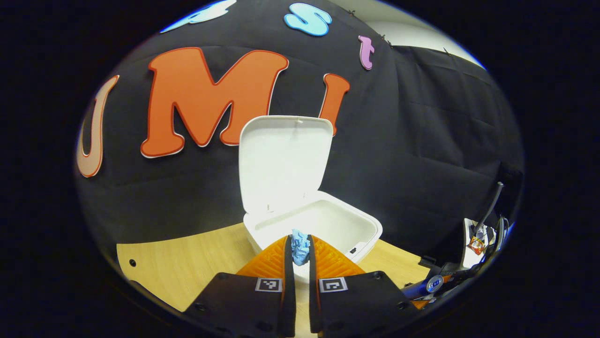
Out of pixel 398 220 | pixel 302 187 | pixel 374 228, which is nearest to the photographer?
pixel 374 228

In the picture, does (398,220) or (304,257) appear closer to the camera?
(304,257)

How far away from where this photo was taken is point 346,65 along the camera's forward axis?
0.465 m

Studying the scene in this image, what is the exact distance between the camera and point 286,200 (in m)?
0.311

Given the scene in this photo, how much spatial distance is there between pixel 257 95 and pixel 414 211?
90.4 cm

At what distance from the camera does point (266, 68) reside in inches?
11.97

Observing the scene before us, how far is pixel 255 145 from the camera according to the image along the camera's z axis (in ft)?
0.703

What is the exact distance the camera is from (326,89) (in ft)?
1.494

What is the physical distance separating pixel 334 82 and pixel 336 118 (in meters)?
0.166

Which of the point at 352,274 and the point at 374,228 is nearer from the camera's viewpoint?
the point at 352,274

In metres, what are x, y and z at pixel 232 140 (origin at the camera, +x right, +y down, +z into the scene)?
(-0.172, -0.087, 0.355)

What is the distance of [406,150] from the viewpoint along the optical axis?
0.628 meters

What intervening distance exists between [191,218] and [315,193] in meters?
0.403

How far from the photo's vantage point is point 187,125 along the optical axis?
0.265m

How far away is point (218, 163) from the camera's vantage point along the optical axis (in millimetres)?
365

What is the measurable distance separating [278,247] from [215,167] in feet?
1.121

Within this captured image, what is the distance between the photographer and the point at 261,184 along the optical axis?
0.252 m

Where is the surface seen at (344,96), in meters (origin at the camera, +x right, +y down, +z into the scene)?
(0.188, -0.339, 0.527)

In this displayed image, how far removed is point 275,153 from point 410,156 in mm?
716

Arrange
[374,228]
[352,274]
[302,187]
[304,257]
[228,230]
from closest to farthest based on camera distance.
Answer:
[352,274] → [304,257] → [374,228] → [302,187] → [228,230]

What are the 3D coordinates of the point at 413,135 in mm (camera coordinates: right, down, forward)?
(590, -201, 592)

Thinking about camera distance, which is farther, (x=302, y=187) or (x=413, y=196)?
(x=413, y=196)

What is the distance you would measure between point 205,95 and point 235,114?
3.94 inches
